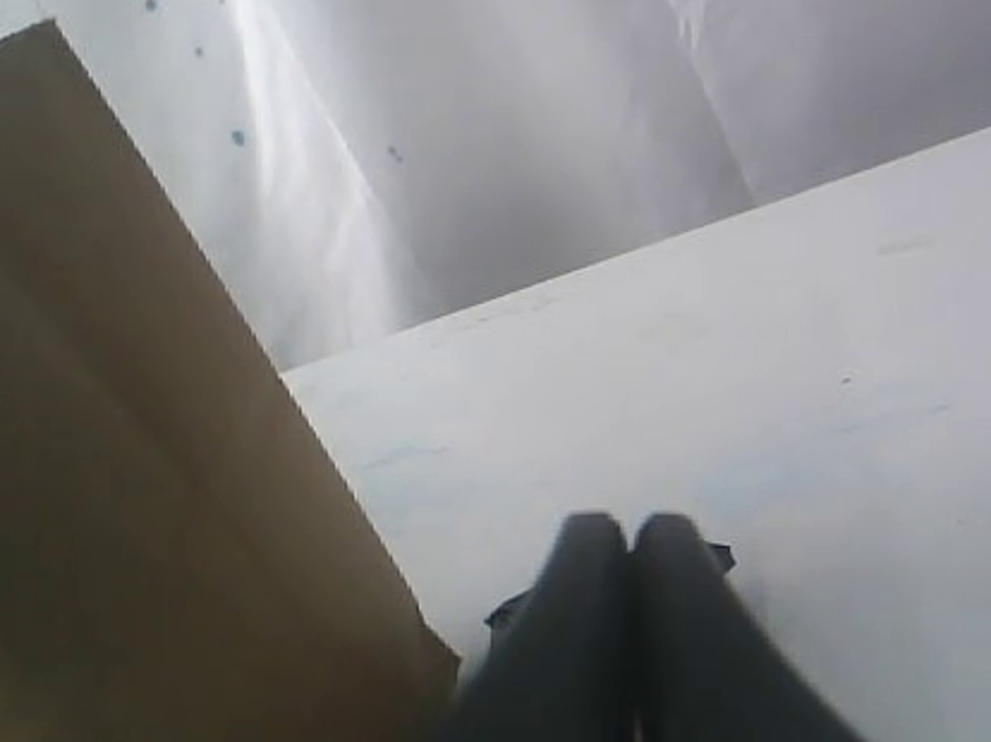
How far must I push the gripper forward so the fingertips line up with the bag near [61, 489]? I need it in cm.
about 16.6 cm
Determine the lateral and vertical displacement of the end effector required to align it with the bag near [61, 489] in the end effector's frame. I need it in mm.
left: 136 mm and down: 81 mm
